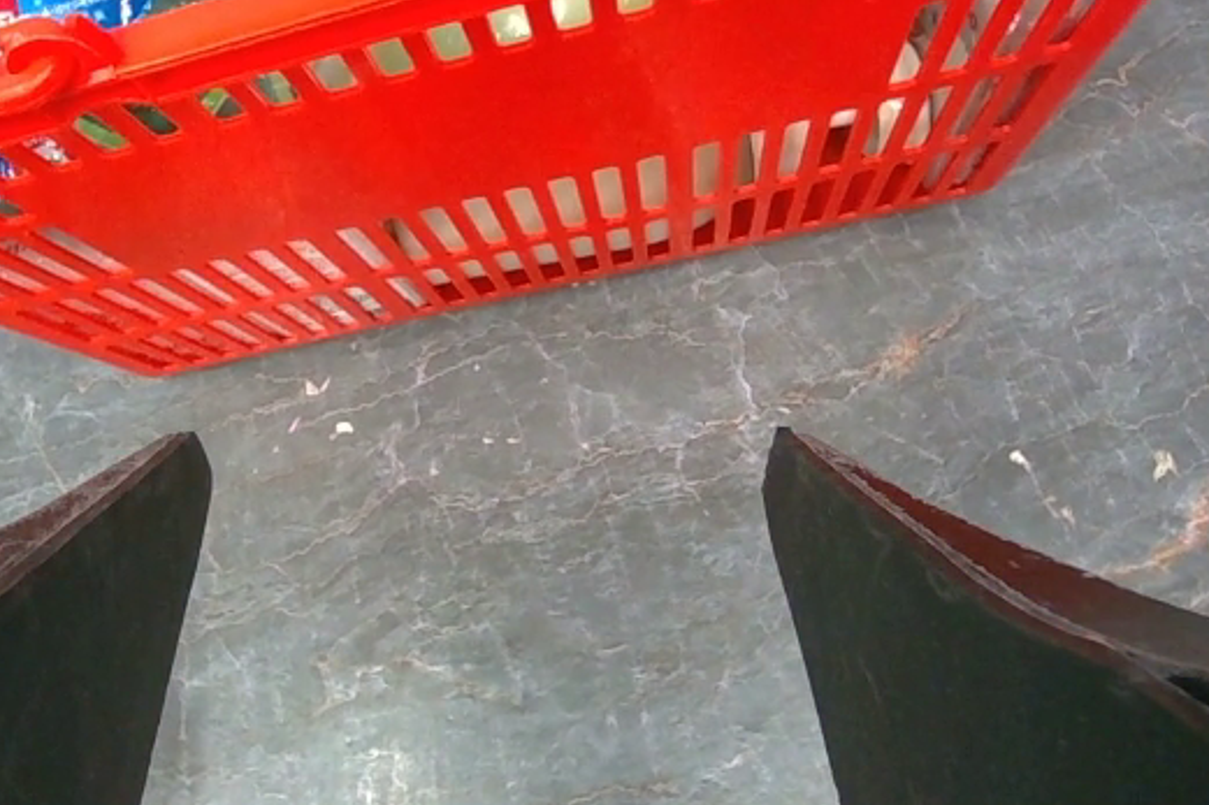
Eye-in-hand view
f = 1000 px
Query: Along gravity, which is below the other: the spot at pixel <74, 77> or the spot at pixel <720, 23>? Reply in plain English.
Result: The one that's lower is the spot at pixel <720, 23>.
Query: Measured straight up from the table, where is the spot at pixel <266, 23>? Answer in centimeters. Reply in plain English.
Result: The spot at pixel <266, 23> is 23.1 centimeters above the table.
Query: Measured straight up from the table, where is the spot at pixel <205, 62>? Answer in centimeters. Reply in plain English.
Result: Measured up from the table, the spot at pixel <205, 62> is at 22.8 centimeters.
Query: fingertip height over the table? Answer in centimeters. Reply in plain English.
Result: To bring its tips level with the table, the hand must descend 25.0 centimeters.
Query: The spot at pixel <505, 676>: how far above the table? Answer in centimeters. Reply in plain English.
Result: Relative to the table, the height of the spot at pixel <505, 676> is 0.0 centimeters.
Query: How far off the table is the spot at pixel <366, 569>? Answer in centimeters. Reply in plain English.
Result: Measured up from the table, the spot at pixel <366, 569> is at 0.0 centimeters.
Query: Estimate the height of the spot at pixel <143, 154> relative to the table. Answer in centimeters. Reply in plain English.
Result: The spot at pixel <143, 154> is 18.4 centimeters above the table.
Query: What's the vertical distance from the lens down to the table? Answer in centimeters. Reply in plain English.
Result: The lens's height over the table is 39.2 centimeters.
